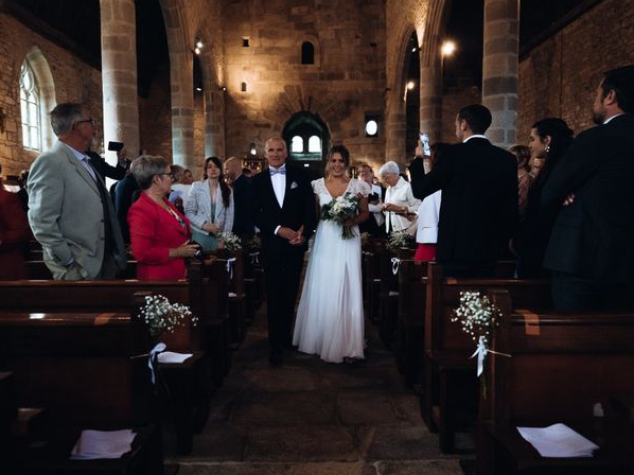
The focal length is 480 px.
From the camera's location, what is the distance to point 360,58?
16716mm

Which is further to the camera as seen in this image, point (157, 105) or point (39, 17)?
point (157, 105)

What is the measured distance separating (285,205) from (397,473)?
2242 mm

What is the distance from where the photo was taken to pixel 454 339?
104 inches

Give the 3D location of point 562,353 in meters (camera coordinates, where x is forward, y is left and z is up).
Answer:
(1.73, -0.88, -0.42)

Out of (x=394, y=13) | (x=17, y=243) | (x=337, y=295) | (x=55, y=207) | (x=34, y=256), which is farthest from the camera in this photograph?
(x=394, y=13)

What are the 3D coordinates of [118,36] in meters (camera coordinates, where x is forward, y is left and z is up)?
(7.09, 2.98, 3.01)

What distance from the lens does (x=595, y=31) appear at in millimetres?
10931

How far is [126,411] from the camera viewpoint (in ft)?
5.80

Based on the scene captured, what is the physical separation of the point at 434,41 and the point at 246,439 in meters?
10.0

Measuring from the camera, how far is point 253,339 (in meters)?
4.56

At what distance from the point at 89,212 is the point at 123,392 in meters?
1.43

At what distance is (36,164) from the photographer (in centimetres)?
268

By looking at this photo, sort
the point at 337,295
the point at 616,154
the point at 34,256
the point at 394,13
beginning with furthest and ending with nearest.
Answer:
the point at 394,13, the point at 34,256, the point at 337,295, the point at 616,154

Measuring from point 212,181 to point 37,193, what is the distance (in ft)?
8.75

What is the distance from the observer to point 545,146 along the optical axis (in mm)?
2760

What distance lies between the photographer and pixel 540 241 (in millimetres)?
2753

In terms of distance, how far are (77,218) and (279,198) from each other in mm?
1594

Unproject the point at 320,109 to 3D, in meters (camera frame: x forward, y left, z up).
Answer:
(16.91, -0.13, 4.54)

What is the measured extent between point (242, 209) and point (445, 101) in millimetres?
16575

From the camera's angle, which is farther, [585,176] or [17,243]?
[17,243]

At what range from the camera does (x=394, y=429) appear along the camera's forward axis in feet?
8.71

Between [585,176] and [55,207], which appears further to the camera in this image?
[55,207]
